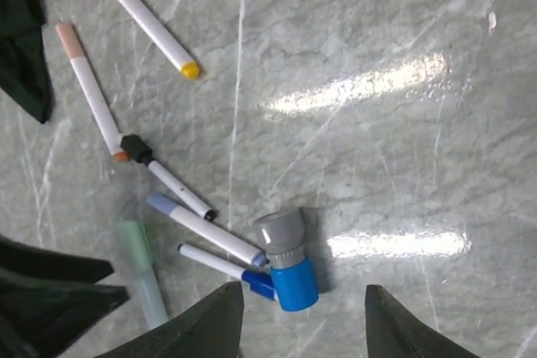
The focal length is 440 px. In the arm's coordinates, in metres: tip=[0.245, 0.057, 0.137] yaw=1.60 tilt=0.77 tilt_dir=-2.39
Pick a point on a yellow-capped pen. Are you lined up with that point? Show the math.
Yellow-capped pen: pixel (162, 38)
Where the gripper would land if lowered vertically: (429, 210)
Gap right in the image ≈ -0.196 m
Gap up in the image ≈ 0.101 m
Image right, in the arm's axes = (cos(yaw), sin(yaw)) = (cos(1.60), sin(1.60)) = (-0.029, 1.000)
Image up, in the arm's axes = (-sin(yaw), cos(yaw)) = (-1.000, -0.029)
Move = gap right · image right + gap up · image up = -0.196 · (-0.029, 1.000) + 0.101 · (-1.000, -0.029) = (-0.095, -0.199) m
New position = tip + move = (0.245, 0.057) + (-0.095, -0.199) = (0.150, -0.142) m
Length of the move = √((-0.095)² + (-0.199)²) = 0.221 m
Lined up (within 0.02 m)? 0.221 ≥ 0.02, so no
